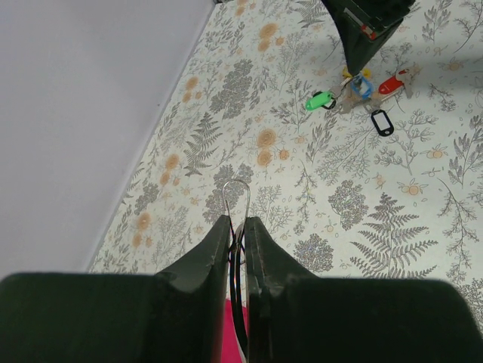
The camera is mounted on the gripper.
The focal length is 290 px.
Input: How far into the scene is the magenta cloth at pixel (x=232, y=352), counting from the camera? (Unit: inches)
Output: Approximately 16.5 inches.
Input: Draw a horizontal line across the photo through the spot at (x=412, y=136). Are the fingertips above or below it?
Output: Below.
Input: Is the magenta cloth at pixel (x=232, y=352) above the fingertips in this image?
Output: No.
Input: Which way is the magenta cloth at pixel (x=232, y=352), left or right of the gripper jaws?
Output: Left.
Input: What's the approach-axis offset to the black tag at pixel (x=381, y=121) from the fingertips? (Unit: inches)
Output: Approximately 10.8 inches.
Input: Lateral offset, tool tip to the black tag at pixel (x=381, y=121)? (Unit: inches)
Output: Right 8.4 inches.
